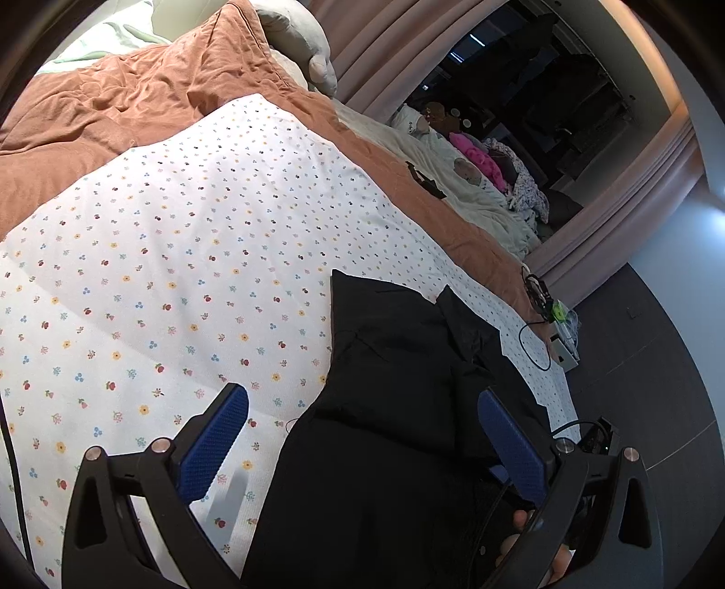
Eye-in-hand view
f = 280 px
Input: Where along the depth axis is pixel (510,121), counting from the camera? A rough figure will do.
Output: ~152 centimetres.
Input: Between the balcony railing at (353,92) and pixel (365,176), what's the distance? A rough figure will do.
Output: This photo doesn't show any balcony railing.
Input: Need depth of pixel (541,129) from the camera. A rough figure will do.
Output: ~128 centimetres.
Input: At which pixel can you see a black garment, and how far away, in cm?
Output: (385,385), 27 centimetres
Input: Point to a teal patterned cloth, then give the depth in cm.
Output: I don't see a teal patterned cloth.
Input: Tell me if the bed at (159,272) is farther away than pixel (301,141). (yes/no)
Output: No.
